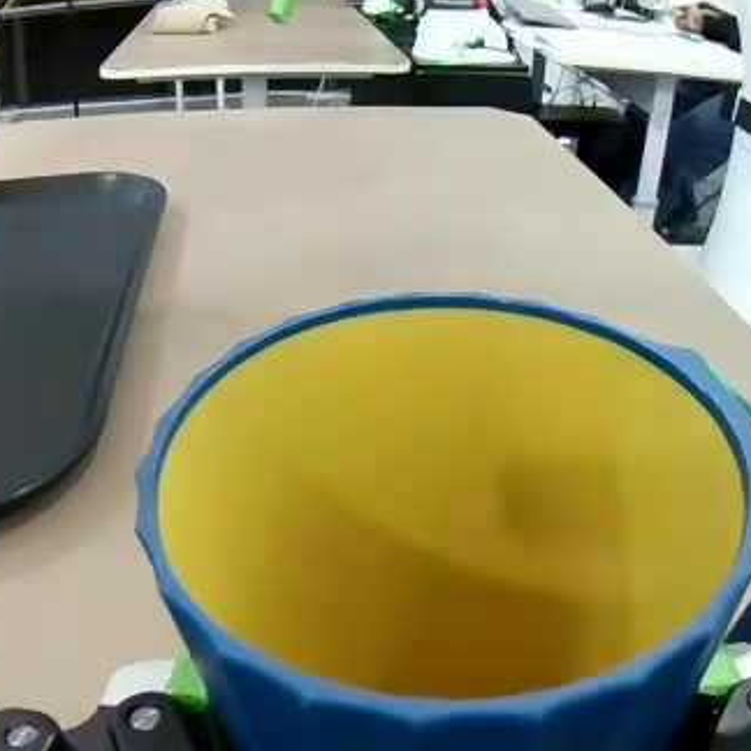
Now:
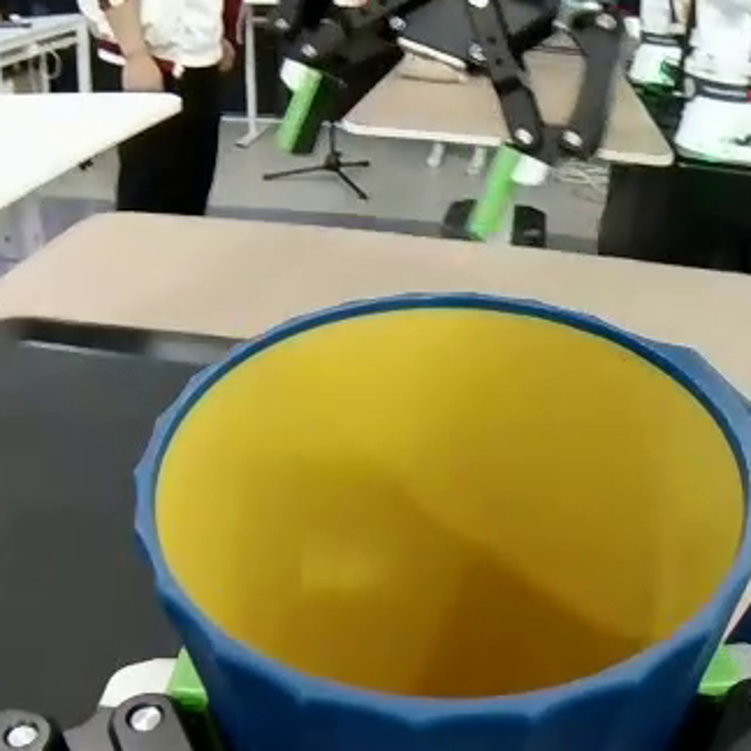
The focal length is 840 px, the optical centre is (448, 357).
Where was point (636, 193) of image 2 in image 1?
[380, 97]
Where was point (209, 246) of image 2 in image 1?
[25, 136]
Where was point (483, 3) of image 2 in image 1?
out of view
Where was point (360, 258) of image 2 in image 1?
[158, 125]
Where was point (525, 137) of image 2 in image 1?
out of view
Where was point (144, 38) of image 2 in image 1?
out of view
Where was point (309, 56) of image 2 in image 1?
out of view
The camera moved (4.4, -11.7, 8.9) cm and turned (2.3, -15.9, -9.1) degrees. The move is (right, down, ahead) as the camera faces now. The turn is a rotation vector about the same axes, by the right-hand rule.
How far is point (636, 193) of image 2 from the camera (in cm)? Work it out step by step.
Same point in image 1: (380, 97)
Lens distortion: too large to triangulate
Estimated depth ≈ 171.4 cm
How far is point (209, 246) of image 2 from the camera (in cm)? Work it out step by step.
Same point in image 1: (25, 136)
Lens distortion: too large to triangulate
Estimated depth ≈ 63.5 cm
